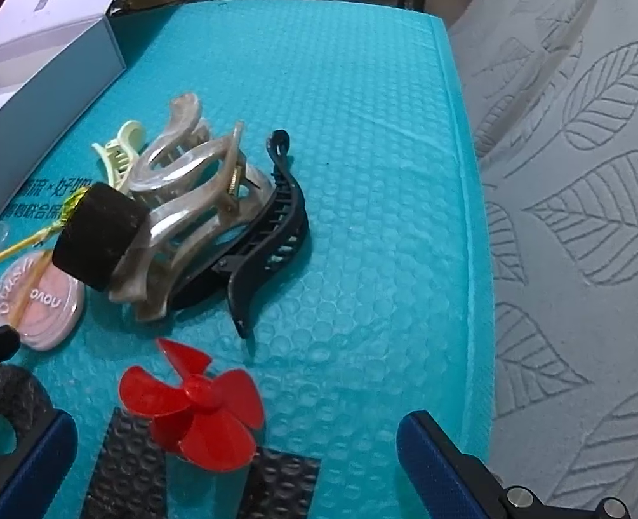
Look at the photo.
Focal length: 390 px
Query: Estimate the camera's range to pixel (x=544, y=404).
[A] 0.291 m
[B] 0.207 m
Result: [B] 0.207 m
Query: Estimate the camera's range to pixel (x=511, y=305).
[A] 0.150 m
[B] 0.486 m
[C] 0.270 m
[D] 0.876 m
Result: [C] 0.270 m
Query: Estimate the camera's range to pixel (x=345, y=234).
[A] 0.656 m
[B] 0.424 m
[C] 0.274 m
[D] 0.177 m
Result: [D] 0.177 m
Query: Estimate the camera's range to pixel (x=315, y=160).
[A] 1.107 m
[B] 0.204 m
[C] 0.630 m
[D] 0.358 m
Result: [B] 0.204 m
